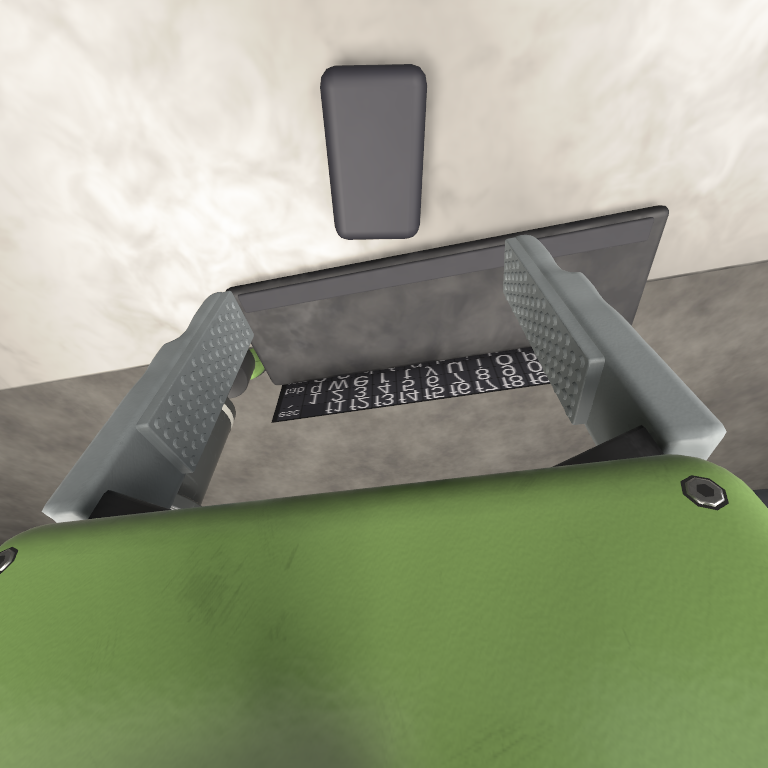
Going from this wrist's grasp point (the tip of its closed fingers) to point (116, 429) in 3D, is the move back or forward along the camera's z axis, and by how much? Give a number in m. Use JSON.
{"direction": "back", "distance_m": 0.053}

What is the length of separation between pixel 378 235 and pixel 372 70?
0.423ft

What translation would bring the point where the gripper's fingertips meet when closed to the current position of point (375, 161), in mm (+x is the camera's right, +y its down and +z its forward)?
(-1, -166, 183)

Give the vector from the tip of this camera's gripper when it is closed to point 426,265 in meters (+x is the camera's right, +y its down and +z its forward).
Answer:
(0.054, -0.095, 0.255)

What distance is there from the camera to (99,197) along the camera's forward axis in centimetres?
36.8

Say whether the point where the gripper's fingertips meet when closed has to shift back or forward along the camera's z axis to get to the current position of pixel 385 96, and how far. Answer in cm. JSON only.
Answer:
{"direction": "forward", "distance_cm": 15.2}

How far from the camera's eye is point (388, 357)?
49.2 centimetres

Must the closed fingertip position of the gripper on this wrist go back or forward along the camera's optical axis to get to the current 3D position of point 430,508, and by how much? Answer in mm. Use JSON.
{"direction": "back", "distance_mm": 96}

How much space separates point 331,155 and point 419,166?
81mm

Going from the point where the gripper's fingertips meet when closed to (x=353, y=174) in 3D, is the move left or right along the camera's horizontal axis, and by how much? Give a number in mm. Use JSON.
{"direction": "left", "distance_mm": 22}

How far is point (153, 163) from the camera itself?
34.8 centimetres

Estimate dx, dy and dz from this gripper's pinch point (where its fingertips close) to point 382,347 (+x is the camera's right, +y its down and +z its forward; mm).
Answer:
(4, -13, 339)

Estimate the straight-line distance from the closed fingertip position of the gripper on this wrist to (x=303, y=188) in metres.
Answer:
0.286

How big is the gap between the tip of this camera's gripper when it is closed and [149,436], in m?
0.089

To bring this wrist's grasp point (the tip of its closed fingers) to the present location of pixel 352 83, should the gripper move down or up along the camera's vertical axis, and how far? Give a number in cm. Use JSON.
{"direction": "up", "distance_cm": 20.6}

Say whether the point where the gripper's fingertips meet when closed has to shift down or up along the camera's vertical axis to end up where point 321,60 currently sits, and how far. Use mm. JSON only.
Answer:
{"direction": "up", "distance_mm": 234}

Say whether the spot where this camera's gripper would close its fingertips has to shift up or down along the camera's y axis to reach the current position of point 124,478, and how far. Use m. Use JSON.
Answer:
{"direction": "down", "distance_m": 0.059}

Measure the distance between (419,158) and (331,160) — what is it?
8.1 centimetres

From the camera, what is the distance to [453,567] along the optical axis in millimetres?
40

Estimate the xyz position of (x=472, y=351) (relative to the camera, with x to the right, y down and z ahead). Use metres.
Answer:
(0.121, -0.044, 0.487)
